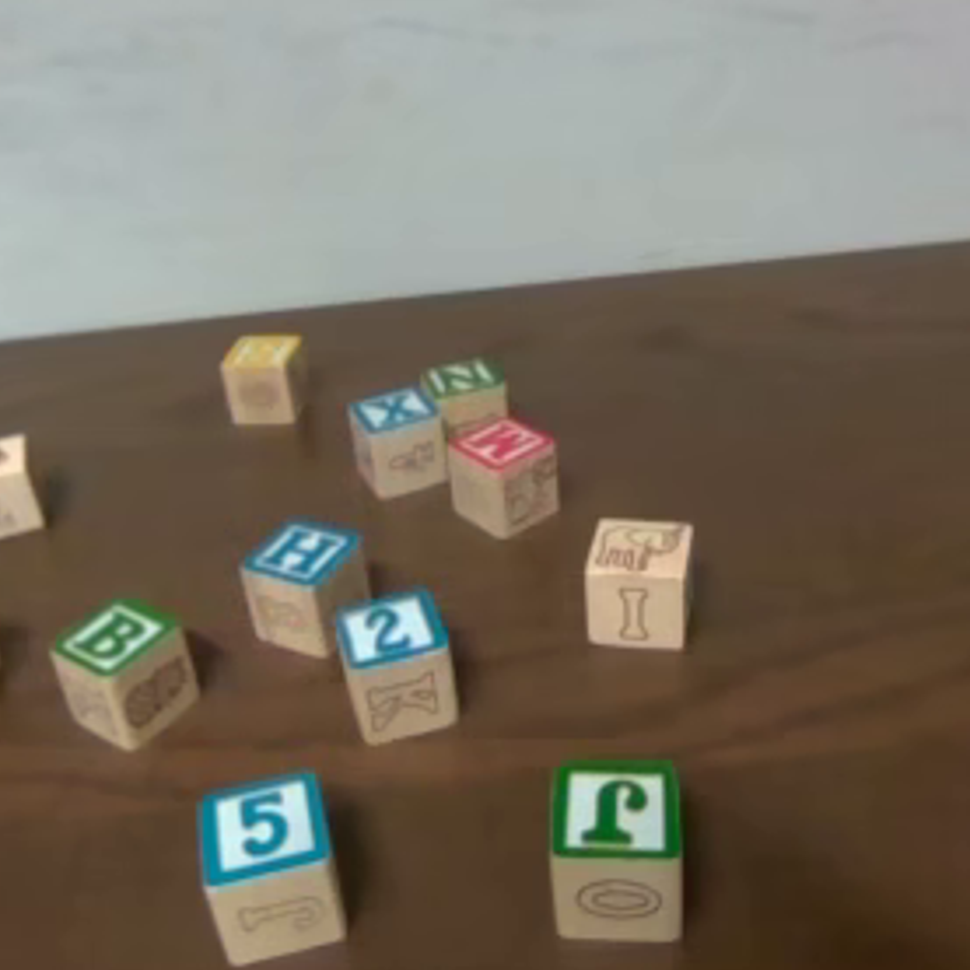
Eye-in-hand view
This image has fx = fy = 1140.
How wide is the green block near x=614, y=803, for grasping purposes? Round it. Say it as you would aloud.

Three centimetres

